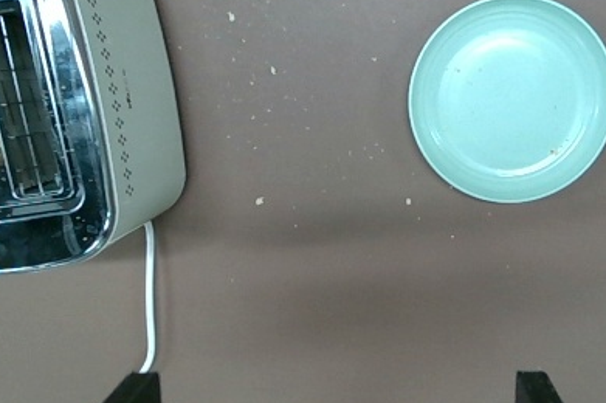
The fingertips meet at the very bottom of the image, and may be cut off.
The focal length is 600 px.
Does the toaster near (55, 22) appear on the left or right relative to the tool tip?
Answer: My answer: left.
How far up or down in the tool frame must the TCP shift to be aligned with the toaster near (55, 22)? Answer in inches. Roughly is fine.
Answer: It's 5 in up in the gripper's frame.
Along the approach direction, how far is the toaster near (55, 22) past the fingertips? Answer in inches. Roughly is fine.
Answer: About 10 in along the axis.
